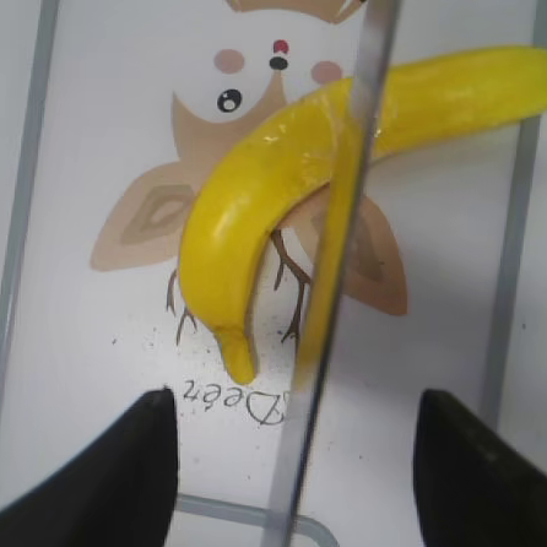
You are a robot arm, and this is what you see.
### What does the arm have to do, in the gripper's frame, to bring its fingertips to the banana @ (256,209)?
Left by 13 millimetres, up by 16 millimetres, forward by 124 millimetres

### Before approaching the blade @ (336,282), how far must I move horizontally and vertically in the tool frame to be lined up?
Right by 20 millimetres, down by 20 millimetres

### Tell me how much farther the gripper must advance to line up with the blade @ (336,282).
140 millimetres

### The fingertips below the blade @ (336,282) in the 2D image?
Yes

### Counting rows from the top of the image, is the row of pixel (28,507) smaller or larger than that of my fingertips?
Larger

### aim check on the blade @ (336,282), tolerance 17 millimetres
No

